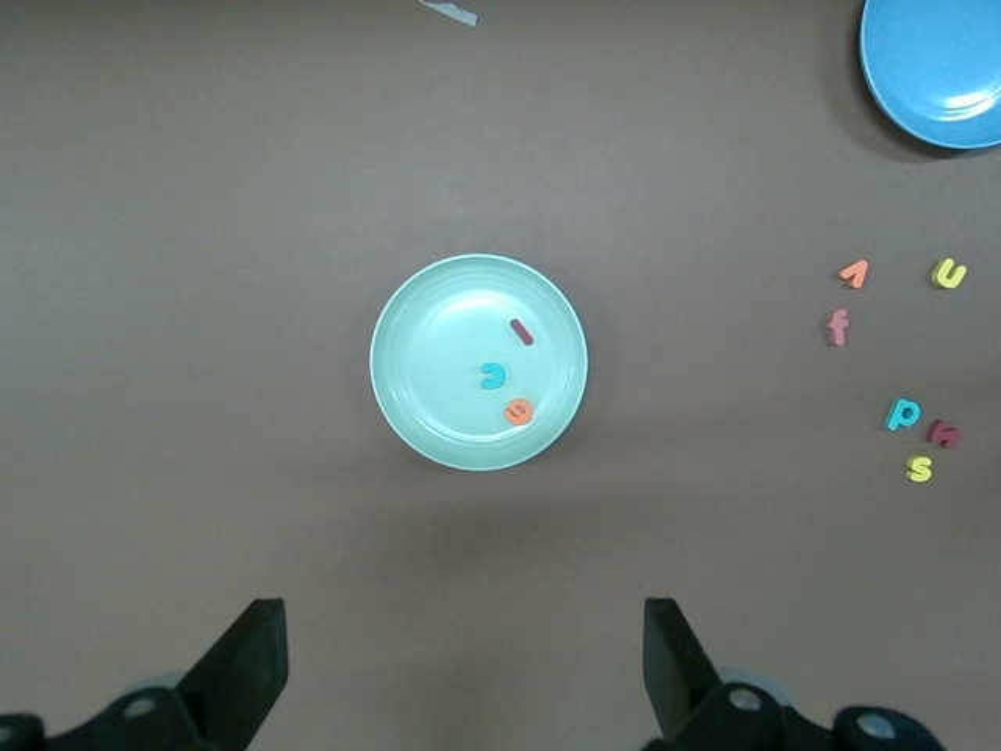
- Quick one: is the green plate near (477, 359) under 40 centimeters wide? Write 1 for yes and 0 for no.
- 1
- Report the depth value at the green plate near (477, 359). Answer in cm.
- It's roughly 56.8 centimeters from the lens.
